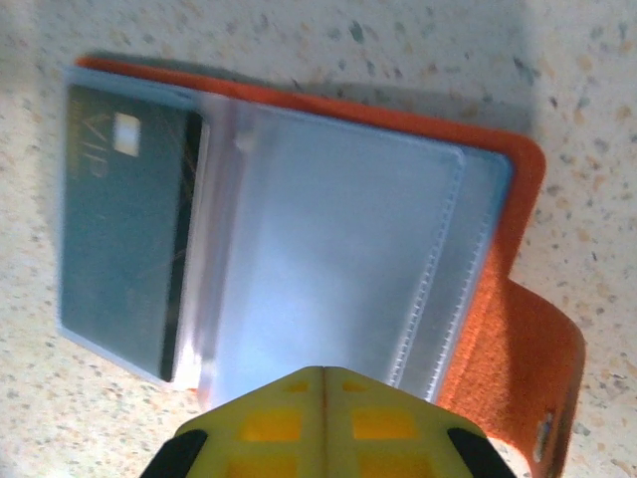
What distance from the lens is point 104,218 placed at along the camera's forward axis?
4.90 inches

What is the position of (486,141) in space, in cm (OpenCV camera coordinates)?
(3.7, -2.2, 8.6)

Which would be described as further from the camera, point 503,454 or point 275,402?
point 503,454

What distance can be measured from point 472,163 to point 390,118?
23 millimetres

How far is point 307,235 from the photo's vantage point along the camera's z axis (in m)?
0.10

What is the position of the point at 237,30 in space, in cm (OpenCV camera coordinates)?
(-2.3, -6.0, 10.8)

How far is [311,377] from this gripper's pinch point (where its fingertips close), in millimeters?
12

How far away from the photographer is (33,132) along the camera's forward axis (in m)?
0.15

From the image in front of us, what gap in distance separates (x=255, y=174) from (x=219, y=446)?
0.07m

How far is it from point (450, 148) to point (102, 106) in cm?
10.1

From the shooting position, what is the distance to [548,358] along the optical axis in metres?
0.09

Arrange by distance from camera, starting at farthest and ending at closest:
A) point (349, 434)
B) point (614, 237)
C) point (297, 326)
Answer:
point (297, 326) → point (614, 237) → point (349, 434)

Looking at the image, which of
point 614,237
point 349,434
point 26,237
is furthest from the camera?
point 26,237

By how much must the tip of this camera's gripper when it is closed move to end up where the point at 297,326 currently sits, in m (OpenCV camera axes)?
(-0.008, -0.012, 0.013)

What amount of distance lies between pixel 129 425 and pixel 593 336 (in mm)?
167

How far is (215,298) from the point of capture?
116mm

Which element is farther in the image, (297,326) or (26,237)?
(26,237)

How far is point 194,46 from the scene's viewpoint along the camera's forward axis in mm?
114

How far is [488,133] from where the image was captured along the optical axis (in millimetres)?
87

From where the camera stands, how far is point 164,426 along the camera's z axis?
15.1cm

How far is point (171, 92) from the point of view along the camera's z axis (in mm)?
109

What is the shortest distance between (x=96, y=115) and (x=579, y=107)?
0.13m

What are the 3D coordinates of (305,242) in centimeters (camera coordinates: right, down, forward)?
(-0.4, 0.0, 10.1)

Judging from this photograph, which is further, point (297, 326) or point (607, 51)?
point (297, 326)

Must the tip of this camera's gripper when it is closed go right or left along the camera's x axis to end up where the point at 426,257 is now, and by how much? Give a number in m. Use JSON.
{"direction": "right", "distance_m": 0.024}

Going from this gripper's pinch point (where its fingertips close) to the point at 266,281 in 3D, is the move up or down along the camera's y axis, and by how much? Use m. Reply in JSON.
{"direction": "up", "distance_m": 0.024}

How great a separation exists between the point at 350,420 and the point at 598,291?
65 millimetres
